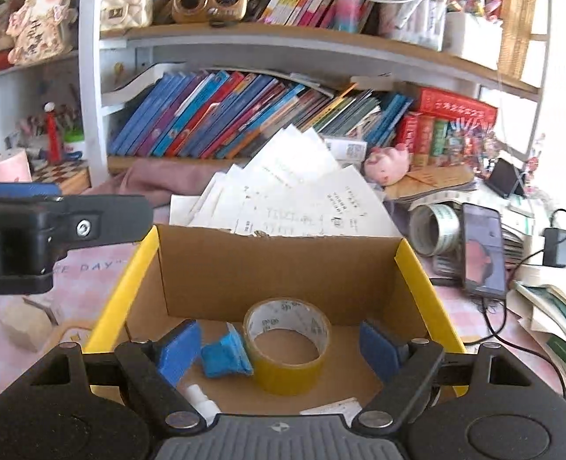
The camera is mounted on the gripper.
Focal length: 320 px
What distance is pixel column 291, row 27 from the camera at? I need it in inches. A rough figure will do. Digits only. 20
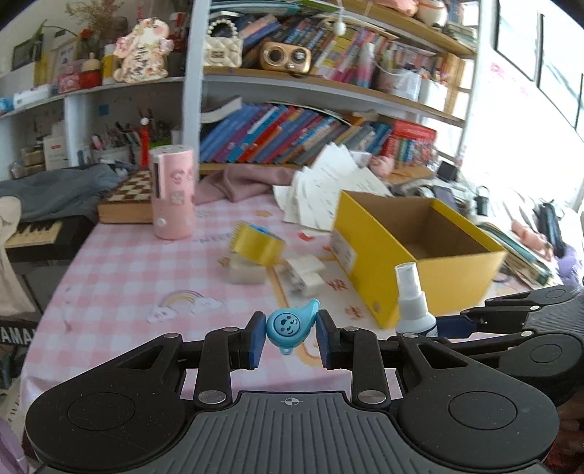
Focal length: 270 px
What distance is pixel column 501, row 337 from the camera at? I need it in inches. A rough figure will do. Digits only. 5
